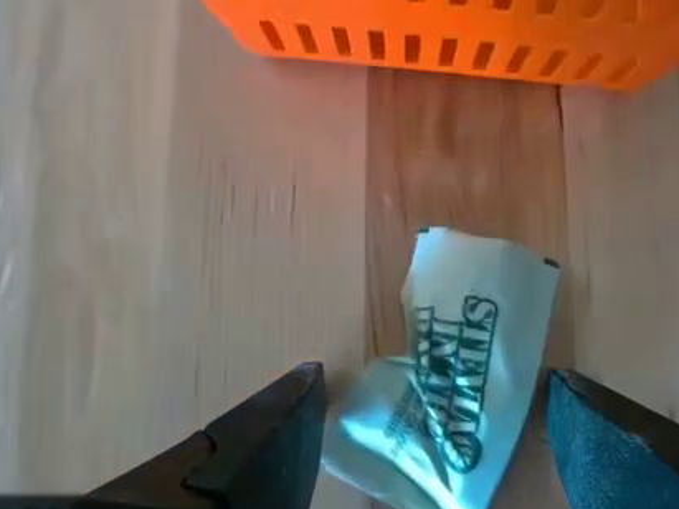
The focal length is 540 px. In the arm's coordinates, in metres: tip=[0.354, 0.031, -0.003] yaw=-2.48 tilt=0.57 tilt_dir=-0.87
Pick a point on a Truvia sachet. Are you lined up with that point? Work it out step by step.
Truvia sachet: at (427, 422)
Spot straight below the gripper: (444, 395)
Gap right in the picture ≈ -0.004 m
Gap up in the picture ≈ -0.006 m
Picture right, in the arm's axes = (cos(yaw), sin(yaw)) = (cos(-2.48), sin(-2.48)) = (-0.789, -0.614)
Picture up, in the arm's axes = (-sin(yaw), cos(yaw)) = (0.614, -0.789)
Move = gap right × picture right + gap up × picture up = -0.004 × (-0.789, -0.614) + (-0.006) × (0.614, -0.789) = (-0.001, 0.007) m
Target = tip + move = (0.354, 0.031) + (-0.001, 0.007) = (0.353, 0.038) m
Length of the move = √((-0.001)² + 0.007²) = 0.007 m
Lined up (within 0.02 m)? 0.007 < 0.02, so yes
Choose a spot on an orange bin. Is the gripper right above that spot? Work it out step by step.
Orange bin: at (610, 43)
Spot straight below the gripper: (444, 395)
Gap right in the picture ≈ 0.029 m
Gap up in the picture ≈ 0.060 m
Picture right, in the arm's axes = (cos(yaw), sin(yaw)) = (cos(-2.48), sin(-2.48)) = (-0.789, -0.614)
Picture up, in the arm's axes = (-sin(yaw), cos(yaw)) = (0.614, -0.789)
Move = gap right × picture right + gap up × picture up = 0.029 × (-0.789, -0.614) + 0.060 × (0.614, -0.789) = (0.014, -0.065) m
Target = tip + move = (0.354, 0.031) + (0.014, -0.065) = (0.368, -0.034) m
Length of the move = √(0.014² + (-0.065)²) = 0.066 m
Lined up (within 0.02 m)? 0.066 ≥ 0.02, so no
